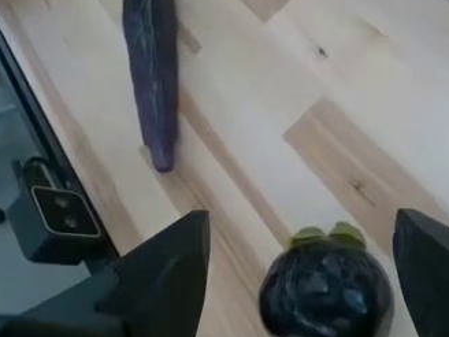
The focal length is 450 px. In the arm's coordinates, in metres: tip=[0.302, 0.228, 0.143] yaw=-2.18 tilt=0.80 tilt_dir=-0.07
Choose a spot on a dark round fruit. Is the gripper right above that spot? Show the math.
Dark round fruit: pixel (326, 302)
Going straight down, the gripper lands at: (416, 261)
Gap right in the image ≈ -0.032 m
Gap up in the image ≈ -0.020 m
Image right, in the arm's axes = (cos(yaw), sin(yaw)) = (cos(-2.18), sin(-2.18)) = (-0.572, -0.820)
Image up, in the arm's axes = (-sin(yaw), cos(yaw)) = (0.820, -0.572)
Move = gap right × image right + gap up × image up = -0.032 × (-0.572, -0.820) + (-0.020) × (0.820, -0.572) = (0.002, 0.038) m
Goal = tip + move = (0.302, 0.228) + (0.002, 0.038) = (0.304, 0.266) m
Length of the move = √(0.002² + 0.038²) = 0.038 m
Lined up (within 0.02 m)? 0.038 ≥ 0.02, so no
